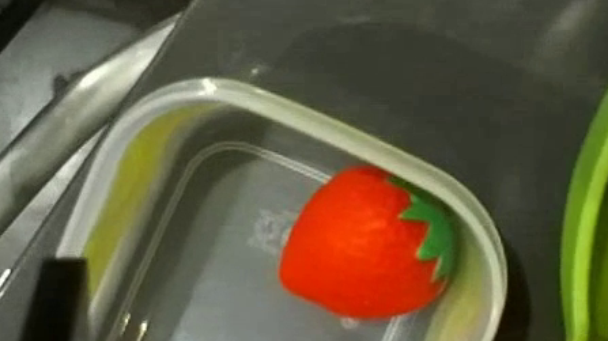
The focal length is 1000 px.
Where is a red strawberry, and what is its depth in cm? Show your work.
Position in the image: (344, 254)
Opposite edges: (299, 213), (444, 285)
Size in pixels = √((444 - 299)² + (285 - 213)²) = 162 px
True size ≈ 4.5 cm
Depth = focal length × true size / size in pixels = 1000 × 4.5 / 162 = 27.8 cm
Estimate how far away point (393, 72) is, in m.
0.309
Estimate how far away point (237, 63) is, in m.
0.321
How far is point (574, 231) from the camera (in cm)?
22.6
